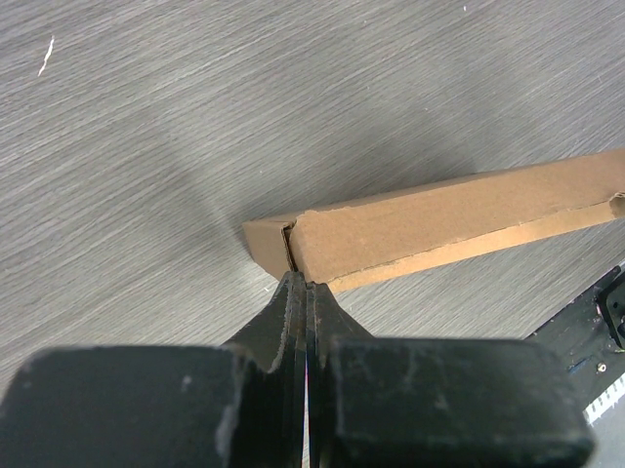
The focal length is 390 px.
(1) Tell me the gap between the fingertips and the small white scrap at (x=51, y=46). Tell me briefly.
Solution: roughly 22.1cm
(2) What forward advance puts the fingertips level with the shallow brown cardboard tray at (x=346, y=246)? Tell me briefly.
Solution: Around 0.9cm forward.
(3) For the shallow brown cardboard tray at (x=346, y=246), what's the left/right correction for the gripper? Tell me briefly.
Solution: Probably 1.6cm right.
